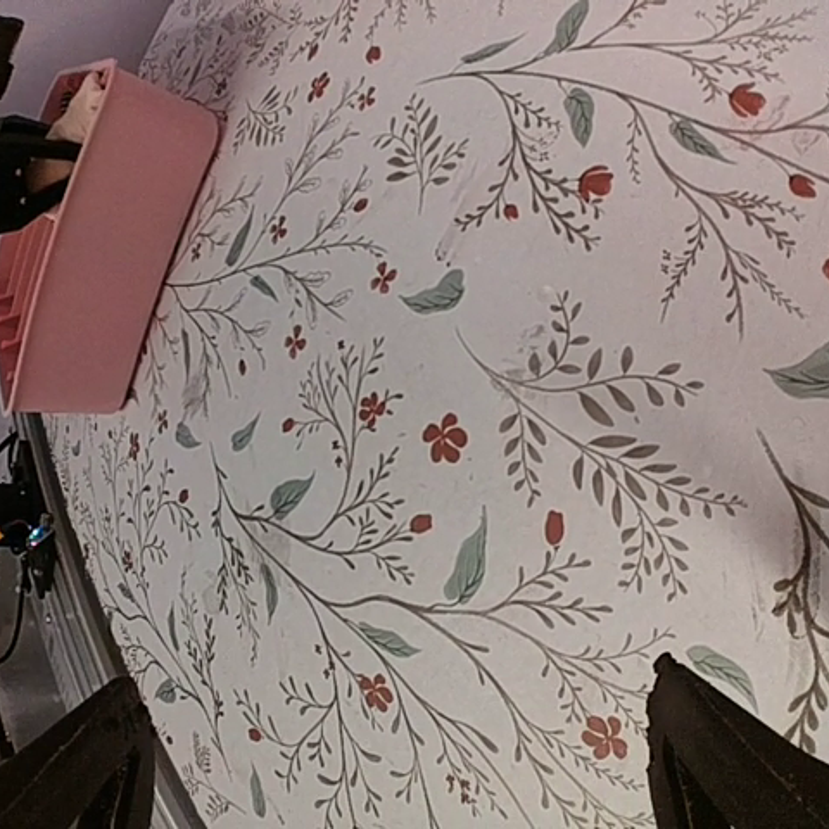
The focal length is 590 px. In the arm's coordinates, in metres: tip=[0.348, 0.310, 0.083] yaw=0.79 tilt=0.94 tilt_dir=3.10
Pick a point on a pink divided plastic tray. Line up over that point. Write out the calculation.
Pink divided plastic tray: at (75, 280)
Spot straight below the gripper: (586, 635)
Offset right in the picture ≈ -0.265 m
Offset up in the picture ≈ 0.174 m
Picture right, in the arm's axes = (cos(yaw), sin(yaw)) = (cos(0.79), sin(0.79)) = (0.704, 0.710)
Picture up, in the arm's axes = (-sin(yaw), cos(yaw)) = (-0.710, 0.704)
Move = offset right × picture right + offset up × picture up = -0.265 × (0.704, 0.710) + 0.174 × (-0.710, 0.704) = (-0.310, -0.066) m
Goal = tip + move = (0.348, 0.310) + (-0.310, -0.066) = (0.038, 0.244) m
Length of the move = √((-0.310)² + (-0.066)²) = 0.317 m
Lined up before the move (within 0.02 m)? 0.317 ≥ 0.02, so no
